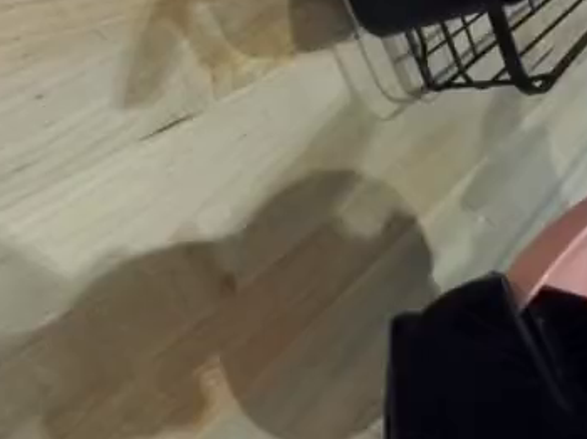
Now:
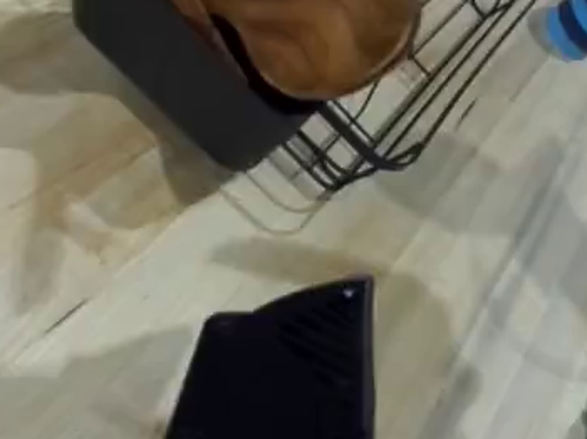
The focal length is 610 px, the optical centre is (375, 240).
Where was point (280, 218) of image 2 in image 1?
[376, 100]
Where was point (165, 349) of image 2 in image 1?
[252, 196]
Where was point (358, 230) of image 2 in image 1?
[434, 139]
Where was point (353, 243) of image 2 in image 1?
[427, 151]
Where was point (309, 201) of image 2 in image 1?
[403, 93]
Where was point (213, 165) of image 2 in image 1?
[333, 17]
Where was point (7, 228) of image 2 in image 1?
[129, 2]
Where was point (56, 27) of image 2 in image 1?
out of view
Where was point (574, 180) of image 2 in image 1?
out of view
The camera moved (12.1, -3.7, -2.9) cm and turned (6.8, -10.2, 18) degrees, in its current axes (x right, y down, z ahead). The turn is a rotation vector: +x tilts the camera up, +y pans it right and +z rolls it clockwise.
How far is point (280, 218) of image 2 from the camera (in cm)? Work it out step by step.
Same point in image 1: (376, 100)
Lens distortion: small
With the camera's turn undone = (376, 100) rotated by (-6.8, 10.2, -18) degrees = (451, 162)
Shift in x = 451 - 280 = 171 px
Pixels from centre = 451 - 375 = 76 px
Depth = (focal length · move right - pixels from centre · move ahead) / shift = (610 · 12.1 - 76 · (-2.9)) / 171 = (7381 - (-220.4)) / 171 = 7601.4 / 171 = 44.5 cm
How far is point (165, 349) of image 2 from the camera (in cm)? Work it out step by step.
Same point in image 1: (252, 196)
Lens distortion: small
With the camera's turn undone = (252, 196) rotated by (-6.8, 10.2, -18) degrees = (364, 290)
Shift in x = 364 - 165 = 199 px
Pixels from centre = 364 - 375 = -11 px
Depth = (focal length · move right - pixels from centre · move ahead) / shift = (610 · 12.1 - (-11) · (-2.9)) / 199 = (7381 - 31.9) / 199 = 7349.1 / 199 = 36.9 cm
